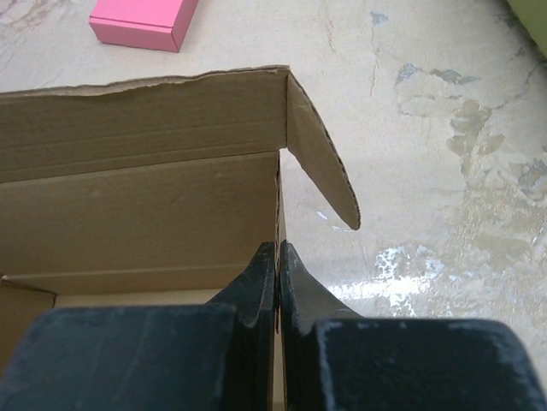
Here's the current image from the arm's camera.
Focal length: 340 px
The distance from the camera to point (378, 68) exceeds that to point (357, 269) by 63 mm.
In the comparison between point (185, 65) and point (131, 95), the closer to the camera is point (131, 95).
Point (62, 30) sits 337 mm from the camera.
